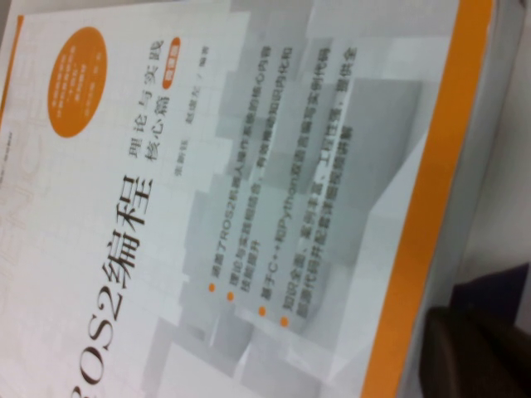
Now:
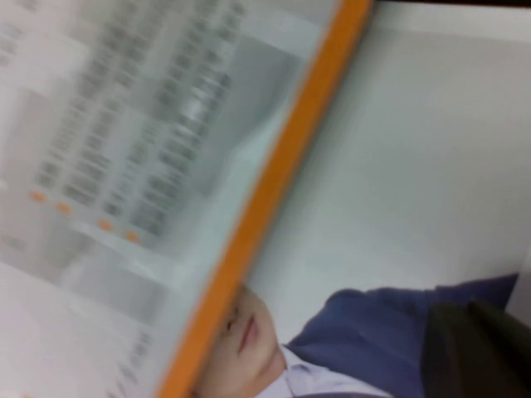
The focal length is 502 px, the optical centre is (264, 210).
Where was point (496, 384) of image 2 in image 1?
on the gripper
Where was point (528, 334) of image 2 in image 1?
on the gripper
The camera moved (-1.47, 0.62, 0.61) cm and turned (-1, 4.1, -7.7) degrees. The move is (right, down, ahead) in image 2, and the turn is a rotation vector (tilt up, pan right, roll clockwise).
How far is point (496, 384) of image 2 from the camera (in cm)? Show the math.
In image 1: it moves with the camera, so can't triangulate
Estimated depth ≈ 8.3 cm
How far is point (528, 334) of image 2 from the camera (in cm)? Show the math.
In image 1: it moves with the camera, so can't triangulate
Estimated depth ≈ 10.1 cm
